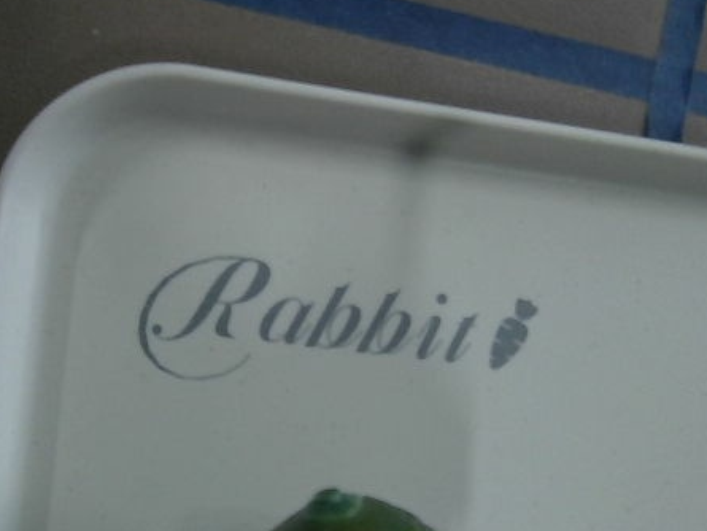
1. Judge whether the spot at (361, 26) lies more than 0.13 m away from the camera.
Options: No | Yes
Yes
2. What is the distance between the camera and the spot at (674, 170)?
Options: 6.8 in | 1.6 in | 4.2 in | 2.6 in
6.8 in
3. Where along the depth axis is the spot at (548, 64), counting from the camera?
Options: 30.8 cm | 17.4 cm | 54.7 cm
17.4 cm
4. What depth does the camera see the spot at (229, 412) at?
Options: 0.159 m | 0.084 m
0.159 m
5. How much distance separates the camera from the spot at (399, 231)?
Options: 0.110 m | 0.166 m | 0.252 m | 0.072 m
0.166 m
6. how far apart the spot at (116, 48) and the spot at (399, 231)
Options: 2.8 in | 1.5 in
2.8 in
